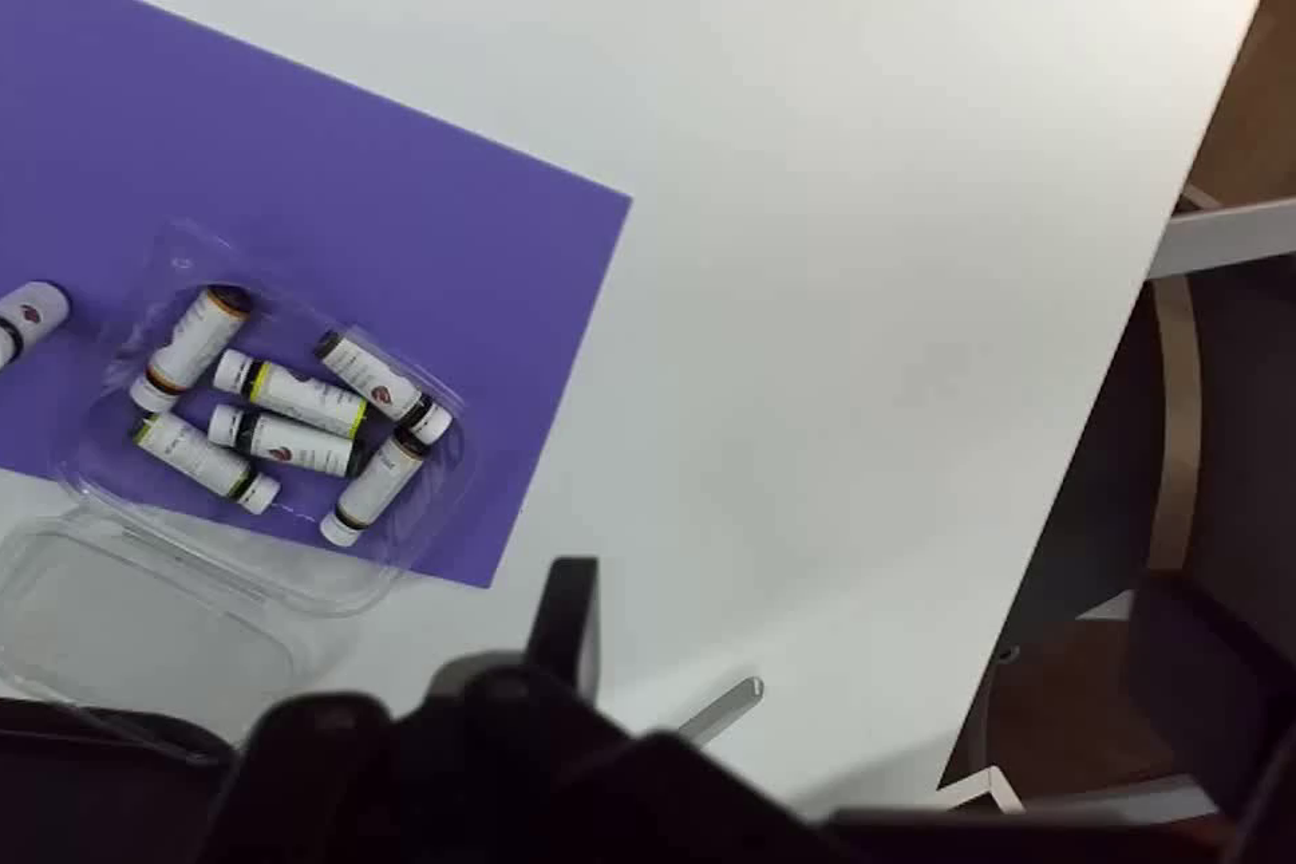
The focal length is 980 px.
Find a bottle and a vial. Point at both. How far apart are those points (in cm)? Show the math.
Bottle: at (307, 399), depth: about 52.2 cm
Vial: at (217, 312), depth: about 49.3 cm
Gap across the image: about 5.3 cm
Depth gap = 52.2 - 49.3 = 2.9 cm
Straight-line distance = sqrt(gap across the image^2 + depth gap^2) = sqrt(5.3^2 + 2.9^2) = 6.0 cm
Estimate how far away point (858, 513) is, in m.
0.648
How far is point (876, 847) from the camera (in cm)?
8.8
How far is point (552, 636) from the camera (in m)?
0.130
